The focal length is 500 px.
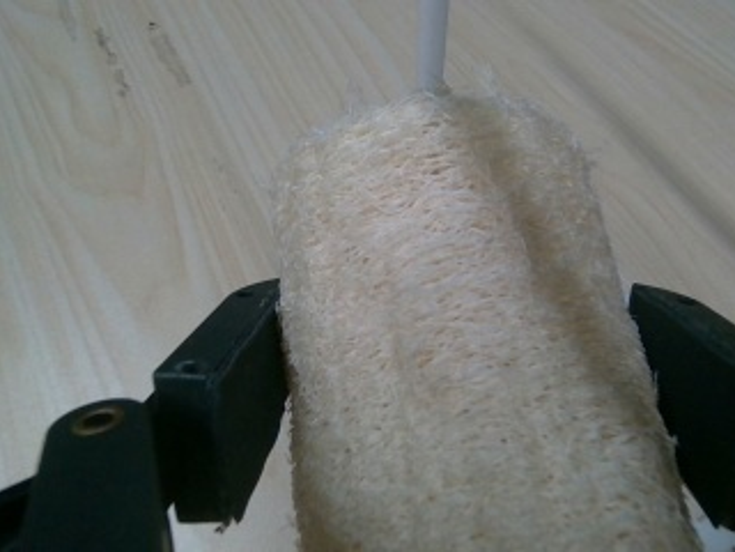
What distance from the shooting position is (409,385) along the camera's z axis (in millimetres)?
67

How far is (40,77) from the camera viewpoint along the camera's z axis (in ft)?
0.80

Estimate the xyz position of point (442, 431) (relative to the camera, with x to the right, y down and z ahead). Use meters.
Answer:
(0.010, 0.020, 0.064)

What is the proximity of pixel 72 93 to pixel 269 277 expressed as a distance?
0.456 feet

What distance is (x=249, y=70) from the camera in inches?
9.30

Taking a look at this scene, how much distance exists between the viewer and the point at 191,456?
70 millimetres

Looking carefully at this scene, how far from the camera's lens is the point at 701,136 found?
205mm

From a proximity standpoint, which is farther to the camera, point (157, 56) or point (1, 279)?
point (157, 56)

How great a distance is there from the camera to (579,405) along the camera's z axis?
2.53 inches

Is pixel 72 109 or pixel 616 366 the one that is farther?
pixel 72 109

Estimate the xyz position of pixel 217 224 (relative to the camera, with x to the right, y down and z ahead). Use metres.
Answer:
(-0.058, -0.020, 0.198)

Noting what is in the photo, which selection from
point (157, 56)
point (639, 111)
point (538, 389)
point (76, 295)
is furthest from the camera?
point (157, 56)

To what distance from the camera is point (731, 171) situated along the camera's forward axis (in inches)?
7.71

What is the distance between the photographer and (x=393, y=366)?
0.07 metres

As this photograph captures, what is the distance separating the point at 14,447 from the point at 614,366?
17.9 centimetres

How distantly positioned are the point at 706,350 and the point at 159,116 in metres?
0.23

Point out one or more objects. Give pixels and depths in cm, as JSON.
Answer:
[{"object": "loofah", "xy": [462, 346], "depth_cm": 6.7}]

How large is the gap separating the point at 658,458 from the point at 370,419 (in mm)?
39
